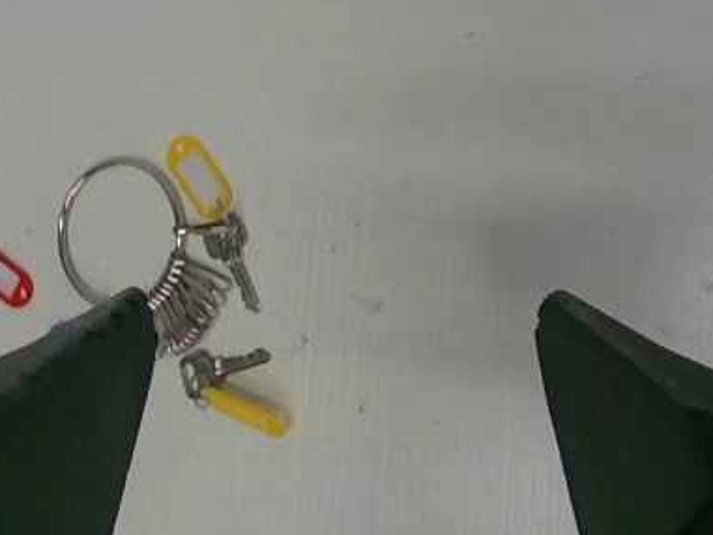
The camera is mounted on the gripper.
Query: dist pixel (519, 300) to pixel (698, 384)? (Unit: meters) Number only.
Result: 0.23
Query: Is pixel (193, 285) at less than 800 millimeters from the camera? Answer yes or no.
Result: yes
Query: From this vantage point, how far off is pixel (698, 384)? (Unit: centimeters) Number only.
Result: 10
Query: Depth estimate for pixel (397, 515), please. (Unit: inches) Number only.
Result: 14
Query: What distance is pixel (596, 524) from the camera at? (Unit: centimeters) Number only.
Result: 12
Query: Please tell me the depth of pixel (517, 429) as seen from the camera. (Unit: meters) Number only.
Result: 0.33
